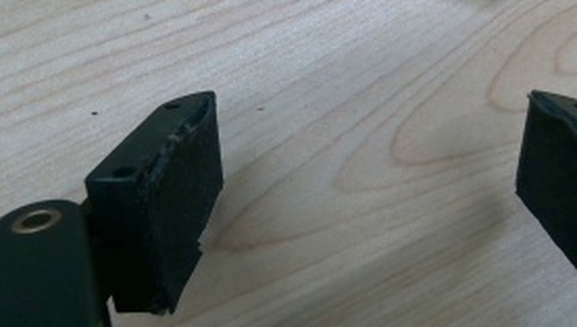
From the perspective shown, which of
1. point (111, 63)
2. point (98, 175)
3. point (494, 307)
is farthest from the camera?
point (111, 63)

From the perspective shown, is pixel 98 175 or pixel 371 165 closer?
pixel 98 175

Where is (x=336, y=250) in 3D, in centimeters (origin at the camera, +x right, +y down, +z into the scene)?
(1.1, 2.0, 10.5)

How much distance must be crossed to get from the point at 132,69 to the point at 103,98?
10 mm

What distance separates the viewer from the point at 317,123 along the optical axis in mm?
113

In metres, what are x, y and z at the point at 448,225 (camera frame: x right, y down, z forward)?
(0.038, 0.015, 0.104)

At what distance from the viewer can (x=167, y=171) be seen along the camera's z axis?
7.0cm

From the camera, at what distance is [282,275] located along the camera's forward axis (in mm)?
105

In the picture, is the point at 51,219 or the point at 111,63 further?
the point at 111,63

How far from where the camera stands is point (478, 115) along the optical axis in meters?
0.110

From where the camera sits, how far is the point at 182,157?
7.6 centimetres

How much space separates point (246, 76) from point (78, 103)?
0.138 feet

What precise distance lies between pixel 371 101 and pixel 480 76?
0.098 ft

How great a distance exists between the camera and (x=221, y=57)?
0.119 m

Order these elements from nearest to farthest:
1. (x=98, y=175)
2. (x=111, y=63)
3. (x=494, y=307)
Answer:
(x=98, y=175) < (x=494, y=307) < (x=111, y=63)

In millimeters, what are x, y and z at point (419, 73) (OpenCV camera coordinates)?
(34, -23, 114)

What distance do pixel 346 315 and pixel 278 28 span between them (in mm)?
74

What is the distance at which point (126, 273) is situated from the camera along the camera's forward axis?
0.223 feet

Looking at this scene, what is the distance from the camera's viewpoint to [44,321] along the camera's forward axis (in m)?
0.049

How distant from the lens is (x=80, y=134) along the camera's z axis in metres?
0.116

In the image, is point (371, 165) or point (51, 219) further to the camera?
point (371, 165)

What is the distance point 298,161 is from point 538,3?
0.080 meters
